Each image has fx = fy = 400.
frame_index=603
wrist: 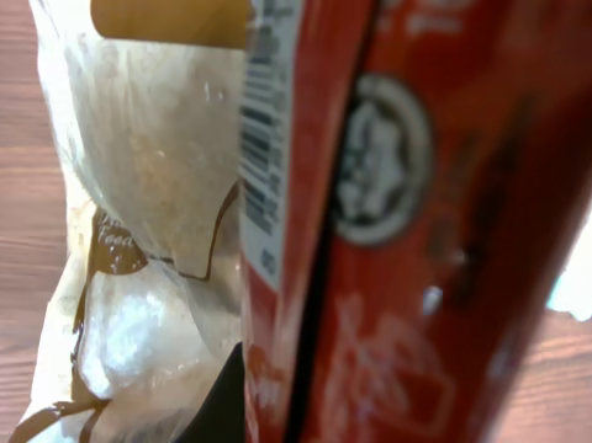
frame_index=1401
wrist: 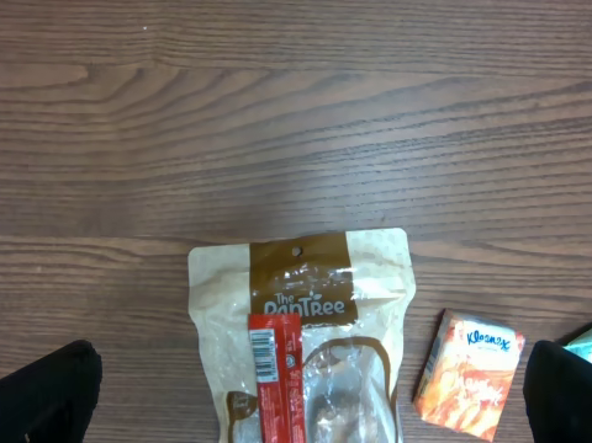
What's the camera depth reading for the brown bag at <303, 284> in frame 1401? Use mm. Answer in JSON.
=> {"estimate_mm": 270}
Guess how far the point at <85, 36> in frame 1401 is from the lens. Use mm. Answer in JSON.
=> {"estimate_mm": 288}
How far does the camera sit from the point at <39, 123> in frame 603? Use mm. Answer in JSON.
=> {"estimate_mm": 313}
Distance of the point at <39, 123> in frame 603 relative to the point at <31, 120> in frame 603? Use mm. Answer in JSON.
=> {"estimate_mm": 7}
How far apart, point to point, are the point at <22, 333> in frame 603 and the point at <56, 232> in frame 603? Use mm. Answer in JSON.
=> {"estimate_mm": 93}
